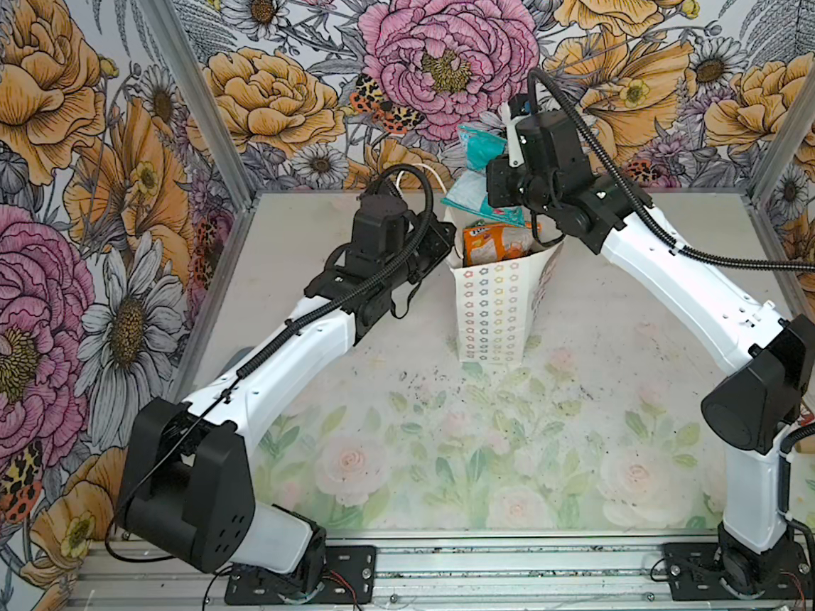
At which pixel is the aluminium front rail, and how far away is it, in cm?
(398, 598), 74.8 cm
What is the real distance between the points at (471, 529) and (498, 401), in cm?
20.2
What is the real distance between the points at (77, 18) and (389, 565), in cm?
89.2
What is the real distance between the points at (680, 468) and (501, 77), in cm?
75.8
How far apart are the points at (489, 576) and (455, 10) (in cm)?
90.6
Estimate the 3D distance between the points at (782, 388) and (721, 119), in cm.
78.3
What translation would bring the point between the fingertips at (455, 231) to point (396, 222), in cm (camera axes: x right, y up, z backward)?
-6.0, 0.8, 19.8
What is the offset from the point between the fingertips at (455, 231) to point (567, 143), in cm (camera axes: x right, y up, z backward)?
13.6, 9.3, 24.4
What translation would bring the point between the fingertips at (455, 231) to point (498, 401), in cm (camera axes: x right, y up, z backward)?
7.0, -28.8, -8.3
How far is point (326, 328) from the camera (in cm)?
55.5
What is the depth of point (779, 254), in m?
1.188
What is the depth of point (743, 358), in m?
0.495
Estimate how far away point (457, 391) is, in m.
0.934
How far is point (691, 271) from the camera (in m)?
0.531
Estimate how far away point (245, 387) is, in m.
0.477
